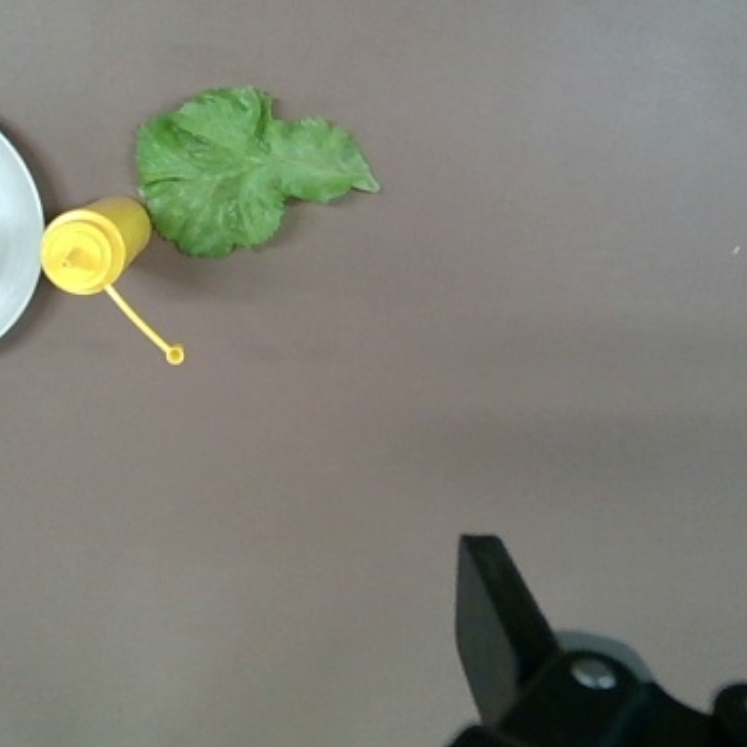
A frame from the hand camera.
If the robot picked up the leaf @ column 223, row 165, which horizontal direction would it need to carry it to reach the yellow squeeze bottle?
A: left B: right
A

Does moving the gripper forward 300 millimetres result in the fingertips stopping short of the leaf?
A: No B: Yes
B

